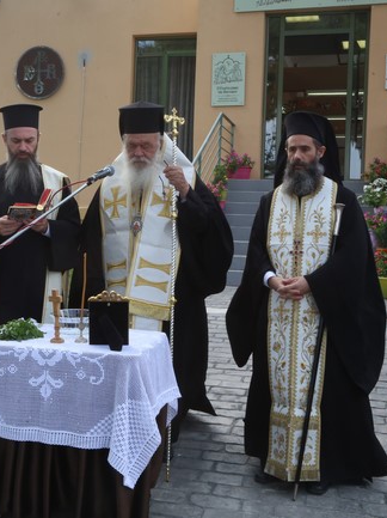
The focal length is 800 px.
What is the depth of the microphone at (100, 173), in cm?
408.6
